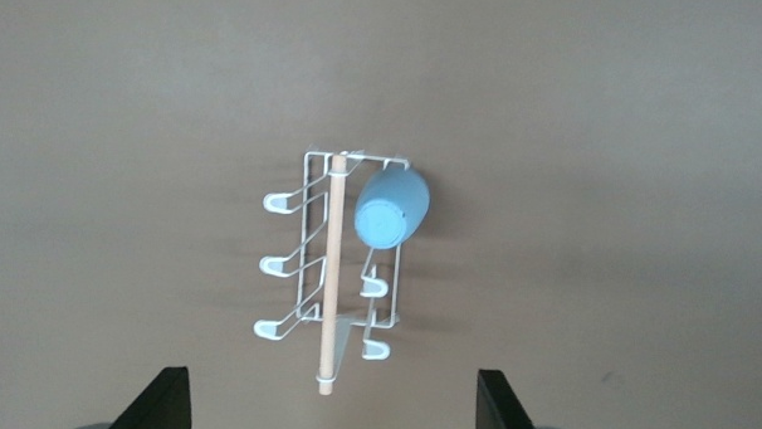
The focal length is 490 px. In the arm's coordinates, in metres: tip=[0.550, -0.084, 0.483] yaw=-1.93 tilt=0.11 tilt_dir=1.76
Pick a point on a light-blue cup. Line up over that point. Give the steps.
Light-blue cup: pixel (394, 199)
Going straight down, the gripper lands at: (384, 228)
Offset right in the picture ≈ 0.010 m
Offset up in the picture ≈ 0.028 m
Picture right, in the arm's axes = (cos(yaw), sin(yaw)) = (cos(-1.93), sin(-1.93)) = (-0.352, -0.936)
Picture up, in the arm's axes = (-sin(yaw), cos(yaw)) = (0.936, -0.352)
Move = offset right * picture right + offset up * picture up = 0.010 * (-0.352, -0.936) + 0.028 * (0.936, -0.352) = (0.023, -0.019) m
Target = tip + move = (0.550, -0.084) + (0.023, -0.019) = (0.573, -0.103) m
Length of the move = sqrt(0.023^2 + (-0.019)^2) = 0.030 m
Lined up to begin with (within 0.02 m)? 0.030 >= 0.02, so no
